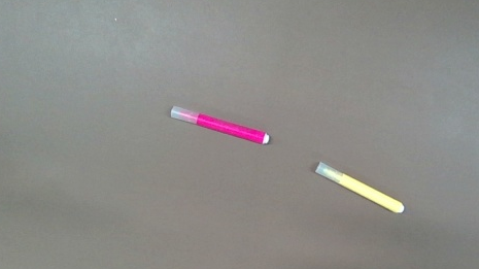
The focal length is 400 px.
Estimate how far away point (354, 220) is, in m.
0.557
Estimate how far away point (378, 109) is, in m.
0.529
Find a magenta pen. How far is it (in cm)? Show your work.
Position in the image: (250, 134)
Opposite edges: (171, 110), (268, 139)
Size in pixels = √((268 − 171)² + (139 − 110)²) = 101 px
Physical size ≈ 13.6 cm
Distance from the camera = focal length × physical size / size in pixels = 400 × 13.6 / 101 = 53.9 cm
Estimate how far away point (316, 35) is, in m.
0.513
